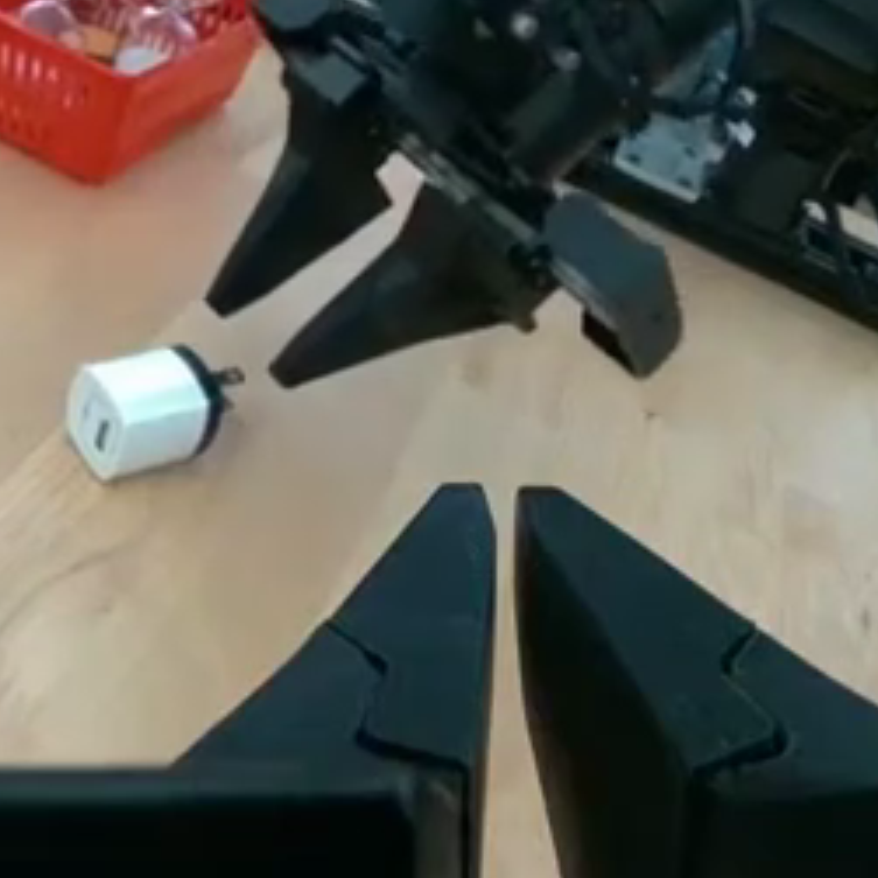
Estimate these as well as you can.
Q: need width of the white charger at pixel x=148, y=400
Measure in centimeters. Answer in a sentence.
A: To fit around the white charger at pixel x=148, y=400, the fingers should spread 3.2 cm.
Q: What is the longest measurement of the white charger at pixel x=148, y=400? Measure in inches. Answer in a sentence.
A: A ruler laid along the white charger at pixel x=148, y=400 would read about 1.9 in.
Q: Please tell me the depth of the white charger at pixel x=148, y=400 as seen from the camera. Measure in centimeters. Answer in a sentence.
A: Seen from the camera, the white charger at pixel x=148, y=400 lies at a depth of 31.9 cm.
